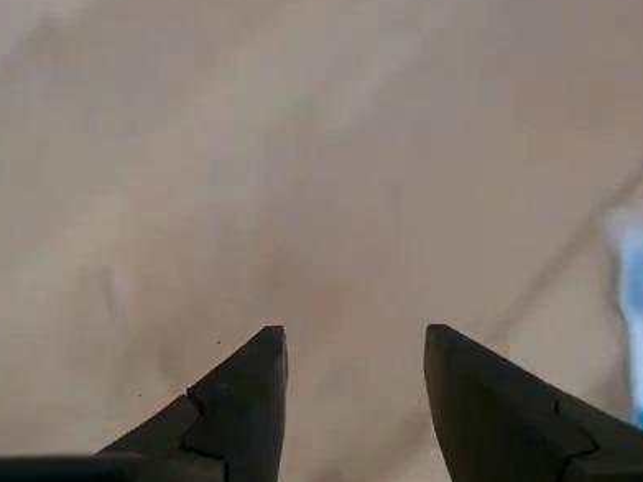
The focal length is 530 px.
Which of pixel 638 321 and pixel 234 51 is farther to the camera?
pixel 638 321

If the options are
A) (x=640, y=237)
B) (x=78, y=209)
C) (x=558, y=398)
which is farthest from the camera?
(x=640, y=237)

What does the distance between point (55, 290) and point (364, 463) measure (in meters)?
0.128

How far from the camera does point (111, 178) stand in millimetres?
182

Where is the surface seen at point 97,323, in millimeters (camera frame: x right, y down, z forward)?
(-78, 29, 182)

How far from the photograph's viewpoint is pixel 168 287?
0.609ft

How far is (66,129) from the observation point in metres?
0.179

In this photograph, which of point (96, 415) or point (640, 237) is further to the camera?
point (640, 237)

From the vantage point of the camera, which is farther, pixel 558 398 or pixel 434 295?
pixel 434 295

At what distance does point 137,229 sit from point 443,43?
0.129m

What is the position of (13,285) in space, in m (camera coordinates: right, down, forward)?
(-0.105, 0.015, 0.178)

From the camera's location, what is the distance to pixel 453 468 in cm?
9.1

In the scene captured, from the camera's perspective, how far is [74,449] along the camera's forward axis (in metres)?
0.182

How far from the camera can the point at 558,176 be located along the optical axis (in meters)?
0.206

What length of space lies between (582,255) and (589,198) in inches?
0.88

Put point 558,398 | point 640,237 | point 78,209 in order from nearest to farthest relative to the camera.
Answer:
1. point 558,398
2. point 78,209
3. point 640,237

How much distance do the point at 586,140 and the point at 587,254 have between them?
4.4 centimetres

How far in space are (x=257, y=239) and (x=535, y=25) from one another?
132 millimetres

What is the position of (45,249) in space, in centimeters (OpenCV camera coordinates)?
(-9.5, 0.3, 17.9)

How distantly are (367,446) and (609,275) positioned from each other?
11.5cm

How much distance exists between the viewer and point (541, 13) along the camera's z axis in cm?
20.4

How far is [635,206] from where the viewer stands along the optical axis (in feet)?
0.692

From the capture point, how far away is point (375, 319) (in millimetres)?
197
